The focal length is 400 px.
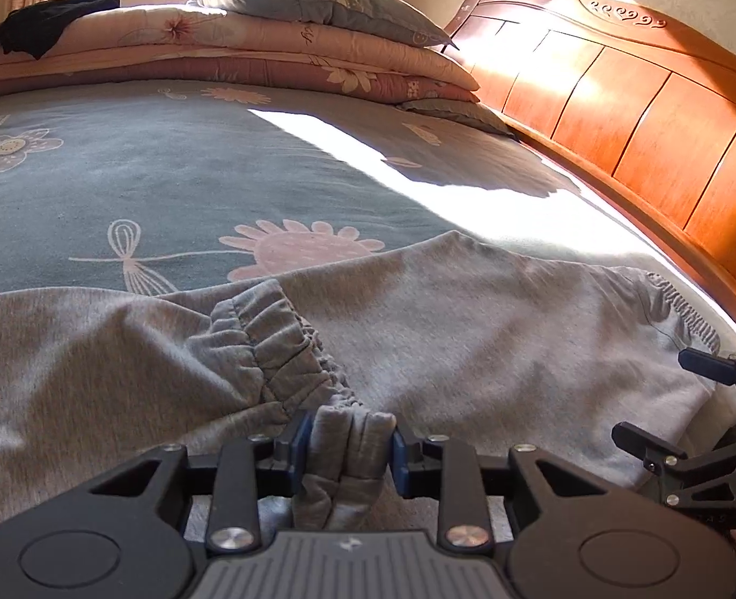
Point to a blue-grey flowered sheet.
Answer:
(85, 178)

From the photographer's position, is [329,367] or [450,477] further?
[329,367]

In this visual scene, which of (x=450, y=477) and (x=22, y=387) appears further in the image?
(x=22, y=387)

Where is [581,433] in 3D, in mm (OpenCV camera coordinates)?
(145, 87, 231)

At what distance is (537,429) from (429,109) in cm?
107.4

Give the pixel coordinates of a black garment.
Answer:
(49, 22)

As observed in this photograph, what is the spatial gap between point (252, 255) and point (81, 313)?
14.5cm

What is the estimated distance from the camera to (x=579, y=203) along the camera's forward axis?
77.2 centimetres

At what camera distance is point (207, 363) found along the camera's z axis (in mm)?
168

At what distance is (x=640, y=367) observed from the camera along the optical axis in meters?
0.31

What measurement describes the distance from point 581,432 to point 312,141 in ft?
1.70

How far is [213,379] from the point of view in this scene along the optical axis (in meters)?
0.16

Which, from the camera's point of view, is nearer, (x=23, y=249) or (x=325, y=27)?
(x=23, y=249)

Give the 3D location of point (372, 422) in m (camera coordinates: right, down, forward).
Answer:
(0.002, 0.039, 0.125)

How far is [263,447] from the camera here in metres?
0.10

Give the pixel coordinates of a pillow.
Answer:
(311, 1)

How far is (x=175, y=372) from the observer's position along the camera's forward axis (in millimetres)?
160

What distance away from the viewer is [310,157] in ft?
1.66

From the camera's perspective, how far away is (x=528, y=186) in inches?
28.62

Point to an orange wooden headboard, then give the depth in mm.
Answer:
[648,124], 792 mm

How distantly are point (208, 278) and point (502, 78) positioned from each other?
4.676 ft
